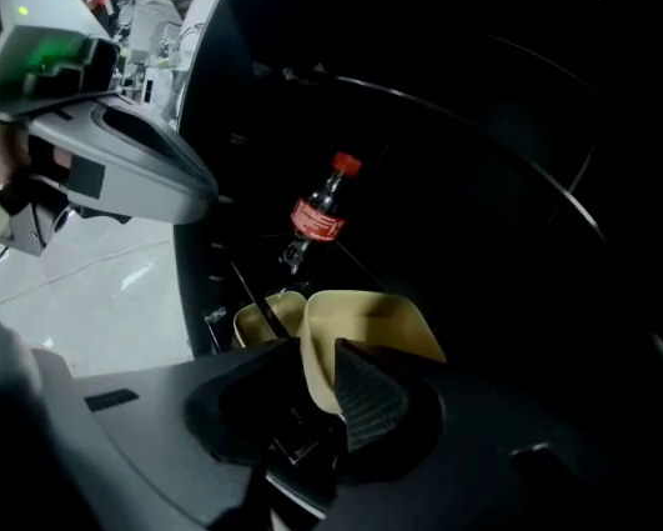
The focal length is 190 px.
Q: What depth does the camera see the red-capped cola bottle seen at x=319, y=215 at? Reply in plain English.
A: Roughly 18.3 cm from the viewpoint.
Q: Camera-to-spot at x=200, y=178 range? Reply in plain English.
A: Around 8.4 cm.
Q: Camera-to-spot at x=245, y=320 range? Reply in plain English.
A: Estimated at 31.8 cm.
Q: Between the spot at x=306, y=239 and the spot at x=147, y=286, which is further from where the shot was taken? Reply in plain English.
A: It's the spot at x=147, y=286.
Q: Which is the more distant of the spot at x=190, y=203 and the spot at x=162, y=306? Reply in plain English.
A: The spot at x=162, y=306 is more distant.
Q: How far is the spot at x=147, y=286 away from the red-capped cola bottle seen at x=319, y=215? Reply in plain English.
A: About 68.2 cm.
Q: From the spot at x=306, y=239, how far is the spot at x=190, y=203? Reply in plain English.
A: Approximately 14.0 cm.
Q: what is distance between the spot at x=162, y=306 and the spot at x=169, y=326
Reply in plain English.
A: Close to 7.5 cm.
